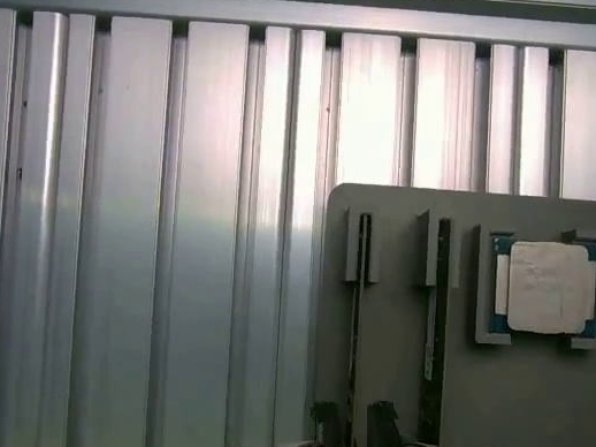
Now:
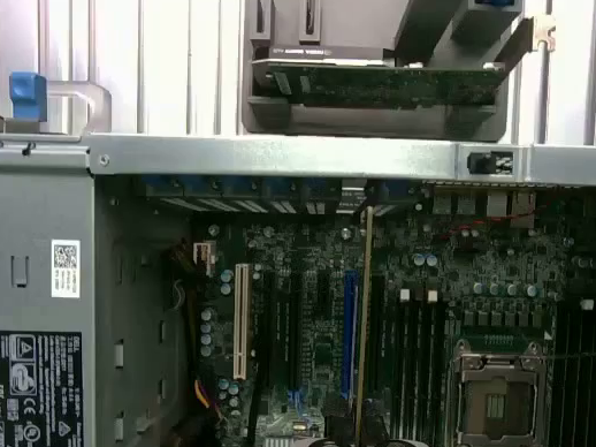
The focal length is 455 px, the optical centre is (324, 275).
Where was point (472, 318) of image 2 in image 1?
out of view
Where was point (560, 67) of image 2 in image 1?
out of view
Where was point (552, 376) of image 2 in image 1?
out of view
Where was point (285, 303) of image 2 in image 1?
out of view
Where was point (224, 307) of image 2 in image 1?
out of view
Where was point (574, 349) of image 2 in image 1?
out of view
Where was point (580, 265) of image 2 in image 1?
out of view
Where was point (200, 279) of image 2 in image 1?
out of view
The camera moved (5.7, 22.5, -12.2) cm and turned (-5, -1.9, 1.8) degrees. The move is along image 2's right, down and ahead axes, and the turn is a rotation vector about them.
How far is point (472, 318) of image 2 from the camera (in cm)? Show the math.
Match in image 1: out of view, so can't triangulate
Depth ≈ 35.4 cm
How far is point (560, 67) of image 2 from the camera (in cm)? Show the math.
Match in image 1: out of view, so can't triangulate
Depth ≈ 35.5 cm
